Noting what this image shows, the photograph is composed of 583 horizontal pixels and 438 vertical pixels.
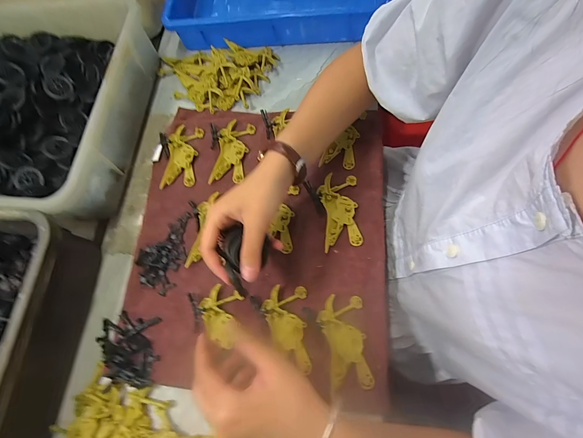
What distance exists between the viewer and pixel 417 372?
45.1 centimetres

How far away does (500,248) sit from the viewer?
0.672 ft

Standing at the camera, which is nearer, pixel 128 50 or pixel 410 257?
pixel 410 257

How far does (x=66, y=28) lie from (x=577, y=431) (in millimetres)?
785

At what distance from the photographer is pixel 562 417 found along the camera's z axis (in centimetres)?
18.1

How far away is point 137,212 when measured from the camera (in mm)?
428

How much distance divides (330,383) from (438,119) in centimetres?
29.4

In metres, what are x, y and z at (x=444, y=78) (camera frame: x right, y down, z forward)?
(0.138, -0.127, 0.255)

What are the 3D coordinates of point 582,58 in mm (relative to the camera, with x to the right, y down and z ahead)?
(164, -90, 159)

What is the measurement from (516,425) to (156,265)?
1.352ft

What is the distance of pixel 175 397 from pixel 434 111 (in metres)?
0.44

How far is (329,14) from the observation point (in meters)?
0.43

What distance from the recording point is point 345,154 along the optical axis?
0.40 metres

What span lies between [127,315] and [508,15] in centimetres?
47.6

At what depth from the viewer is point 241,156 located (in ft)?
1.39

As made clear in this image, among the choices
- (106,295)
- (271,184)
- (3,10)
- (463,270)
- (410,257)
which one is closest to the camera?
(463,270)

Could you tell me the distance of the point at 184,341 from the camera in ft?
1.14

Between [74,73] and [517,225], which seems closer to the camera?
[517,225]

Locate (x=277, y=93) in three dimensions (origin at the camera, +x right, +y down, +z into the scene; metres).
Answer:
(-0.024, -0.208, 0.470)

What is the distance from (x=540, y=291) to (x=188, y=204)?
0.39 metres

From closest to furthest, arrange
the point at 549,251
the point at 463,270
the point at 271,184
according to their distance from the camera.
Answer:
the point at 549,251 → the point at 463,270 → the point at 271,184

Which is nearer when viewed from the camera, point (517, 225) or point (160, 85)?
point (517, 225)

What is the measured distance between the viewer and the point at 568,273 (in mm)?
165
